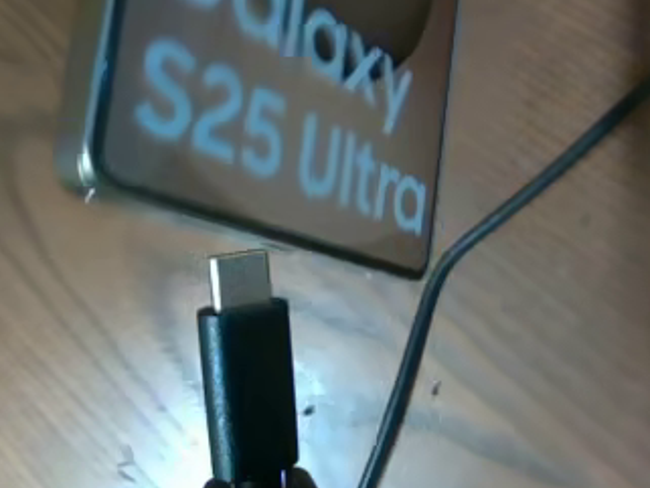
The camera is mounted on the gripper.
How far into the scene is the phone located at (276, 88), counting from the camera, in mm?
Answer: 97 mm.
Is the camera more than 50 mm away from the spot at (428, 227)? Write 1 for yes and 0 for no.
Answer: 1
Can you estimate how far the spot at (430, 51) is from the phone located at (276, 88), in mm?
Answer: 41 mm.
